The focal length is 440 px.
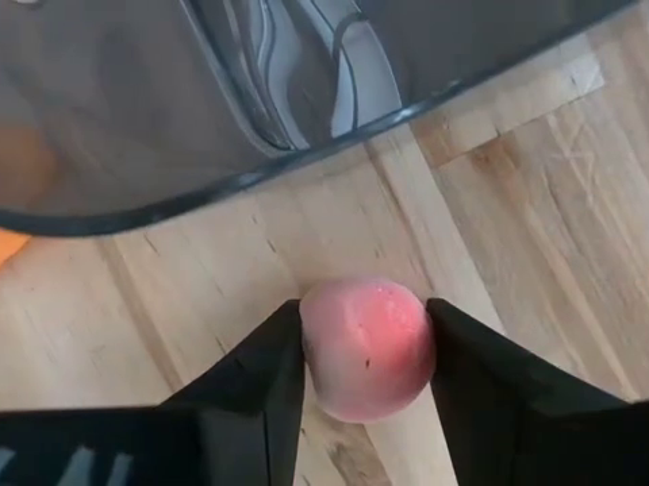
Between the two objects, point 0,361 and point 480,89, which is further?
point 0,361

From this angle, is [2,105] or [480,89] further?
[2,105]

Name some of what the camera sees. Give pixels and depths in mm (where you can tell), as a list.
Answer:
- small pink peach (368, 346): 92 mm
- desk (564, 243): 105 mm
- grey-tinted clear plastic container (227, 81)

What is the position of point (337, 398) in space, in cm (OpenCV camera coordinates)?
(0.3, 3.4, 9.4)

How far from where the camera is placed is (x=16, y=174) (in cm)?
12.8

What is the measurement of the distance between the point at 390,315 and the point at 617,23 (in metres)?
0.085

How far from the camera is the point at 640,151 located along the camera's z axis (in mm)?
101

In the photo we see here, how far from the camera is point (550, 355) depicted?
0.355 feet

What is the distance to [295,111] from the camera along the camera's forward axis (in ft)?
0.371

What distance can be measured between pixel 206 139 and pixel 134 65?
0.029 metres

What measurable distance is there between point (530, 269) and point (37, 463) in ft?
0.341

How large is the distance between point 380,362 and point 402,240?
34mm

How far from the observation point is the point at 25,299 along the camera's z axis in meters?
0.134

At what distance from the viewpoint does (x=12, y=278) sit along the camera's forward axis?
134mm

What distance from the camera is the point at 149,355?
128mm

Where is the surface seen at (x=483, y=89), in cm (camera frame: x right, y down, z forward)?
(3.9, -3.7, 10.5)

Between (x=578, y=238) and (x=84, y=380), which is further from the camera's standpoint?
(x=84, y=380)

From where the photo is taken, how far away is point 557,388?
0.063m
